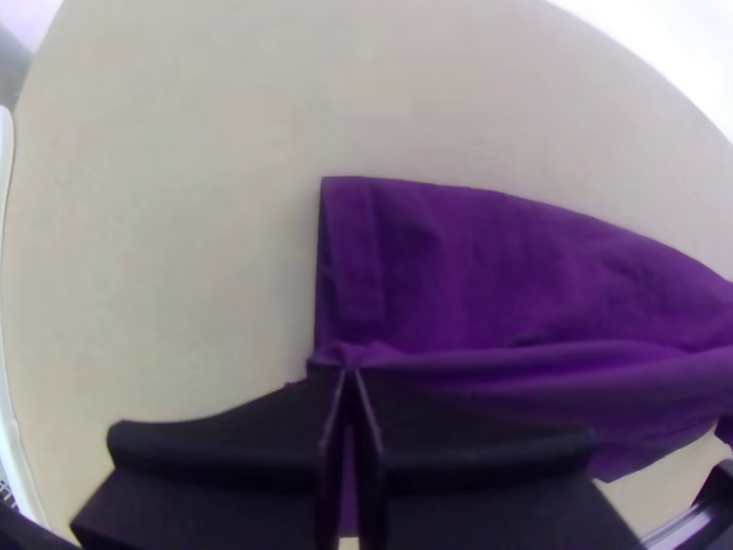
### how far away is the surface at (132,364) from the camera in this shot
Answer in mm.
154 mm

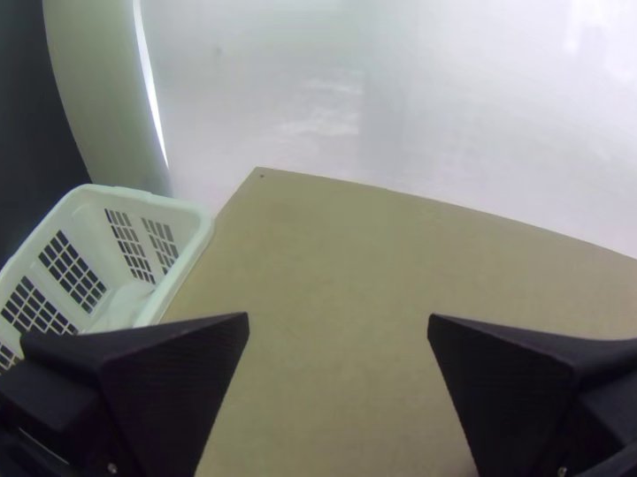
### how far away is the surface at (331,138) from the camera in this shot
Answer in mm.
564 mm

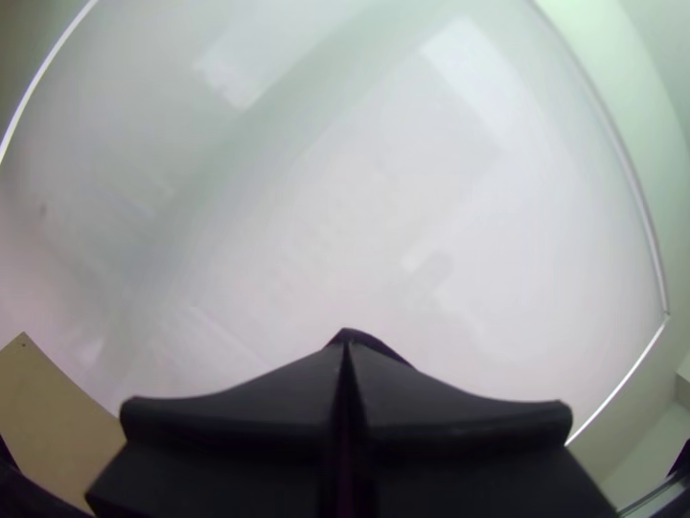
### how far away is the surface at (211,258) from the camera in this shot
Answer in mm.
553 mm

